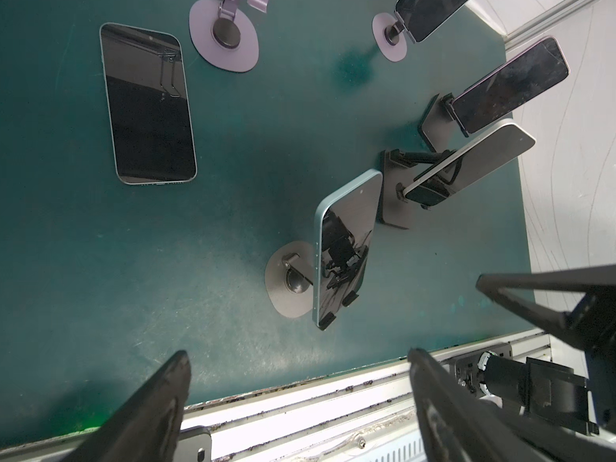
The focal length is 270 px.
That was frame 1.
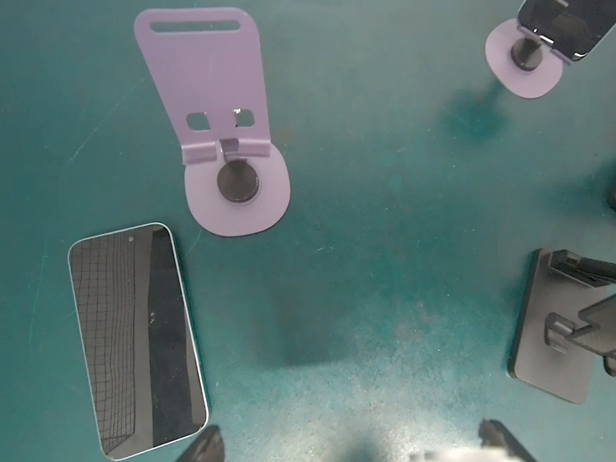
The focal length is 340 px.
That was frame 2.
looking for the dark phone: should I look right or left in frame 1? right
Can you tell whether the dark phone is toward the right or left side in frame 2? left
